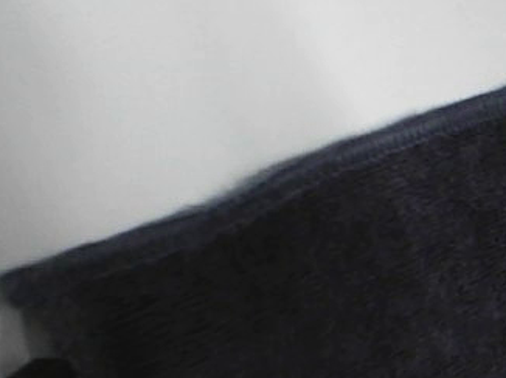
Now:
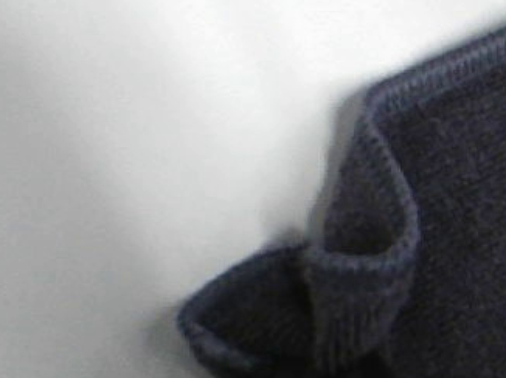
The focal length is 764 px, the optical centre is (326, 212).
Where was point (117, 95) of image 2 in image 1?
[313, 75]
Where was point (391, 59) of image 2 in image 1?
[492, 79]
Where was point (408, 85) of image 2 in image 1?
[504, 100]
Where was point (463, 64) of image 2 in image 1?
out of view
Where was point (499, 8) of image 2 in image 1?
out of view
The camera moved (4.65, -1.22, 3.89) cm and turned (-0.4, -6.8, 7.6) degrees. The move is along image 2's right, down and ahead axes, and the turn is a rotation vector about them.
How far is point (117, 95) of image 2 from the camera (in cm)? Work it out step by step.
Match in image 1: (313, 75)
Lens distortion: small
Without the rotation = (313, 75) rotated by (0.4, 6.8, -7.6) degrees = (385, 66)
Shift in x = 385 - 117 = 268 px
Pixels from centre = 385 - 326 = 59 px
Depth = (focal length * move right - pixels from centre * move ahead) / shift = (764 * 4.65 - 59 * 3.89) / 268 = (3552.6 - 229.51) / 268 = 3323.09 / 268 = 12.4 cm
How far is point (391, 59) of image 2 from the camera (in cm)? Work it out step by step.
Match in image 1: (492, 79)
Lens distortion: small
Without the rotation = (492, 79) rotated by (0.4, 6.8, -7.6) degrees = (570, 41)
Shift in x = 570 - 391 = 179 px
Pixels from centre = 570 - 326 = 244 px
Depth = (focal length * move right - pixels from centre * move ahead) / shift = (764 * 4.65 - 244 * 3.89) / 179 = (3552.6 - 949.16) / 179 = 2603.44 / 179 = 14.5 cm
